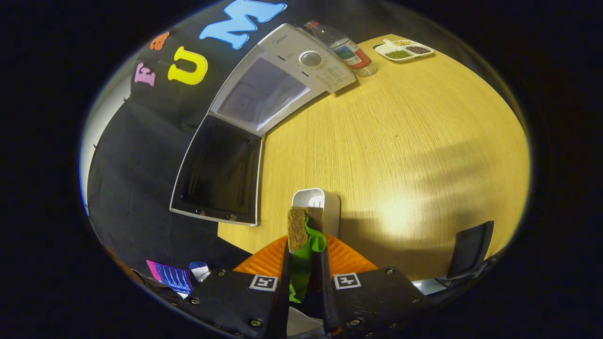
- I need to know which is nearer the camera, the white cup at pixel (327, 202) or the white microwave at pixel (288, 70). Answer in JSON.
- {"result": "white cup"}
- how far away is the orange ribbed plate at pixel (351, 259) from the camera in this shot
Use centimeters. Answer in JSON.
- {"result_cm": 9.1}
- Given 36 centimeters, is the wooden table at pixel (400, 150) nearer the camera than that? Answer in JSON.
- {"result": true}
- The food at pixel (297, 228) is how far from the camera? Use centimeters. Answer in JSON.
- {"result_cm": 12.0}
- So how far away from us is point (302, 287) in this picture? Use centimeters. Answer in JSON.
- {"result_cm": 8.9}
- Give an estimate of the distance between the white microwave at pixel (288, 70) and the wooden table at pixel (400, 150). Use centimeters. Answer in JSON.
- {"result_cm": 28.3}
